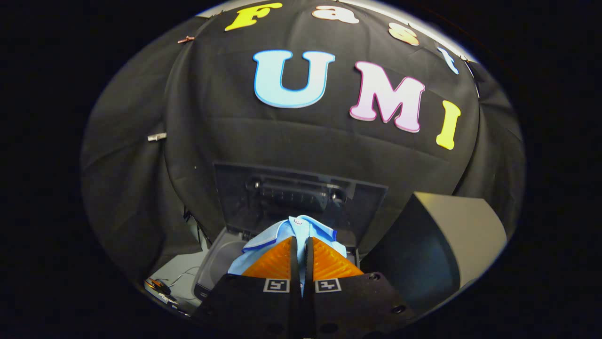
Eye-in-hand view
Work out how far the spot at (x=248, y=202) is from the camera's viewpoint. 323 millimeters
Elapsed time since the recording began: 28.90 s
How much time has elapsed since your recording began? 28.90 s
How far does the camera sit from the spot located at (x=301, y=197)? 295 millimeters
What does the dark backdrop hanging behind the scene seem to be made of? It seems to be made of fabric.
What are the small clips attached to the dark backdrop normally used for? Holding fabric in place
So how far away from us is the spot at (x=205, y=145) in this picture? 617 millimeters
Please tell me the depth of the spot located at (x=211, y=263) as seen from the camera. 262 millimeters
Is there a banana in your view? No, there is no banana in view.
